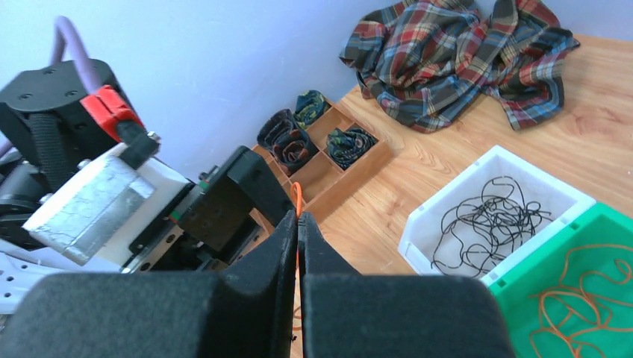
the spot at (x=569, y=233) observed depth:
30.7cm
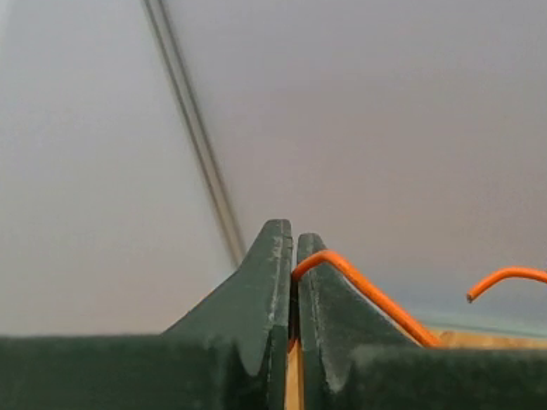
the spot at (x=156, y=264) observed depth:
106.0cm
